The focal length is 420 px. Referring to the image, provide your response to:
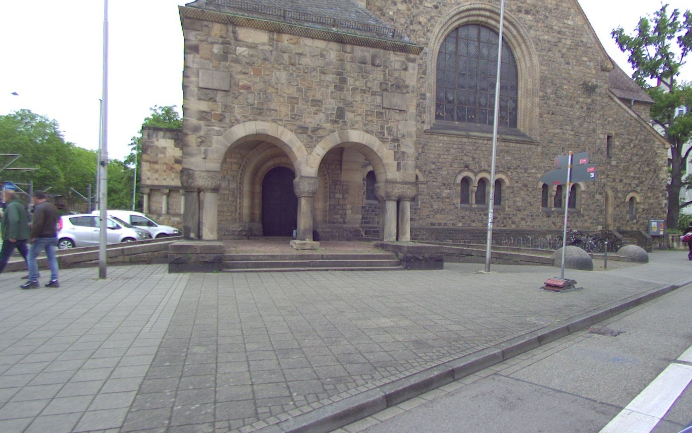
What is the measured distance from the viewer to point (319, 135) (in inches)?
493

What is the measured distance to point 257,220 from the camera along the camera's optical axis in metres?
17.7

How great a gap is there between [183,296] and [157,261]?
4714 mm

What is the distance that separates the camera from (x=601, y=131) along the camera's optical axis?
2471 cm

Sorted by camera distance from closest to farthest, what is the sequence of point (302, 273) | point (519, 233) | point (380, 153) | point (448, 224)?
point (302, 273) → point (380, 153) → point (448, 224) → point (519, 233)

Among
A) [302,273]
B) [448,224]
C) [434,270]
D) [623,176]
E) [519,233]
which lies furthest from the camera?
[623,176]

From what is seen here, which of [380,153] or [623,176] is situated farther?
[623,176]

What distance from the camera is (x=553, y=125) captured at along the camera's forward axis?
77.7 feet

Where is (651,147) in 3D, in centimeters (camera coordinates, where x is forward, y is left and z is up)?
(2717, -1995, 433)

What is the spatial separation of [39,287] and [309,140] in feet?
24.2

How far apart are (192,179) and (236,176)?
566cm

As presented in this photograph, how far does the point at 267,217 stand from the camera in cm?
1838

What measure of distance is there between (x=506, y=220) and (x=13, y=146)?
82.3 metres

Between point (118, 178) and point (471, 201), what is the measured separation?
32.9 m

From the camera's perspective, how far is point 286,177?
61.3 ft

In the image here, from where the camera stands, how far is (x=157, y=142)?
84.7 feet

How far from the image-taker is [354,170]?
60.6ft

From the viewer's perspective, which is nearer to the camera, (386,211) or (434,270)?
(434,270)

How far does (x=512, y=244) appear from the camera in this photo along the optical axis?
22.7 meters

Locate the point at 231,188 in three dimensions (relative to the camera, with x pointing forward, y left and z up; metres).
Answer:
(16.99, 4.61, 1.07)

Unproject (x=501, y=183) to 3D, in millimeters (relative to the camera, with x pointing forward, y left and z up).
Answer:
(23182, -8631, 1763)

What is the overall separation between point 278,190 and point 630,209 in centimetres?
2284

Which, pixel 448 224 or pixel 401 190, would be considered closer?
pixel 401 190
